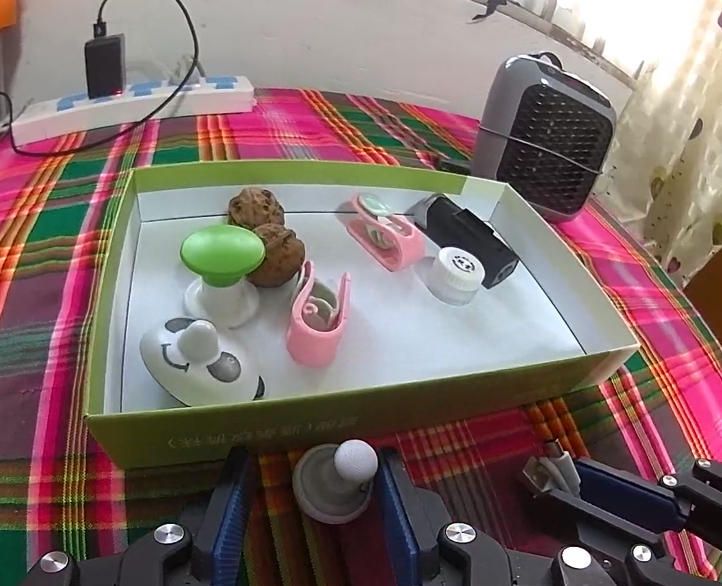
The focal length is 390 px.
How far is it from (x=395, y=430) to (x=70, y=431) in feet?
0.394

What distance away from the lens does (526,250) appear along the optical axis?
24.8 centimetres

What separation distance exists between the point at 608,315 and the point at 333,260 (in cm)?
15.4

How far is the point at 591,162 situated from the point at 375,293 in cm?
23.9

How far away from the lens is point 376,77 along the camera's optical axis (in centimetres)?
52.3

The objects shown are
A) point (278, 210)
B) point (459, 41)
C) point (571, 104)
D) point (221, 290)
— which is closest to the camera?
point (221, 290)

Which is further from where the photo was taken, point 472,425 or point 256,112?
point 256,112

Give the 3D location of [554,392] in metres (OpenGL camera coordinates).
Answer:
(0.093, -0.043, -0.166)

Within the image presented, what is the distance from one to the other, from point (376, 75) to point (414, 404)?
0.535 metres

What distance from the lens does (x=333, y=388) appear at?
0.146 meters

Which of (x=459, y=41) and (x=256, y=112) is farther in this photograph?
(x=459, y=41)

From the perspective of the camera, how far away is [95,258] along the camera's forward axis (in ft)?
0.556

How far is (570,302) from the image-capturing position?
0.214m

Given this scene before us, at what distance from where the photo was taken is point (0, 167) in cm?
22.9

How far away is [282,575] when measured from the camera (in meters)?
0.093

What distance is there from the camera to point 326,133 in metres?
0.349

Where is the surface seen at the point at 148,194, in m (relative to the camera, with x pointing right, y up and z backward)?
(-0.110, 0.056, -0.184)
